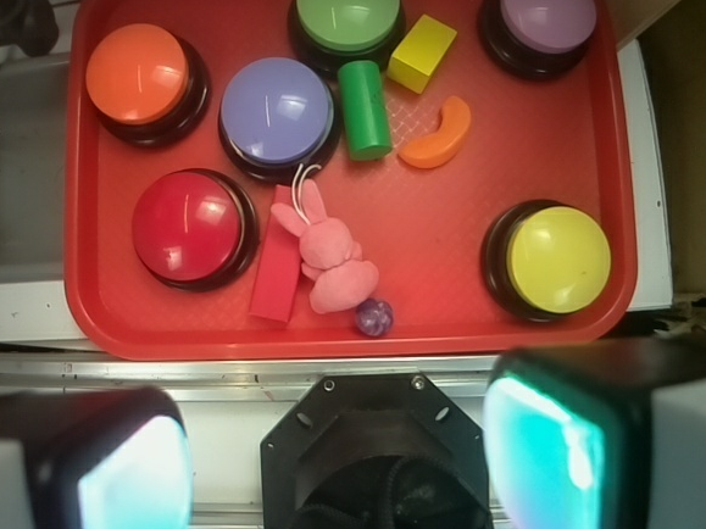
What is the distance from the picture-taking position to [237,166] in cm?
28.3

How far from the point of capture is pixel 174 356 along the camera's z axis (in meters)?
0.270

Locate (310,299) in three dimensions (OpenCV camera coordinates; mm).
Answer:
(-30, 24, 284)

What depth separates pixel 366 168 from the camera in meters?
0.292

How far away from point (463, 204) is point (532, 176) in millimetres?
57

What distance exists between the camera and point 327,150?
10.91 inches

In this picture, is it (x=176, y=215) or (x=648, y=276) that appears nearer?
(x=176, y=215)

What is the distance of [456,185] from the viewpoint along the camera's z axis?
0.296 m

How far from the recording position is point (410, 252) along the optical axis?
0.291 meters

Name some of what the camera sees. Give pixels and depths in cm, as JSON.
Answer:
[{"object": "green cylinder", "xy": [363, 109], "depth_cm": 26.8}, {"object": "small glossy orange crescent block", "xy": [438, 135], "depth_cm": 28.5}, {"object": "orange button", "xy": [138, 73], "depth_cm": 26.4}, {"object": "red tray", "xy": [457, 276], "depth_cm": 29.2}]

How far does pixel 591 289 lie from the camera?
0.262m

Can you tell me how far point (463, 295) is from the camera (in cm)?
29.2

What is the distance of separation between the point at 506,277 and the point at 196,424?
9.36 inches

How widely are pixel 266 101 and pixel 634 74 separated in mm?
298

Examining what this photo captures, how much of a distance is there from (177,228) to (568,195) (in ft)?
0.922

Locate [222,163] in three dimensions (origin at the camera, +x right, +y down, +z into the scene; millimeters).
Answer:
(-96, -74, 292)
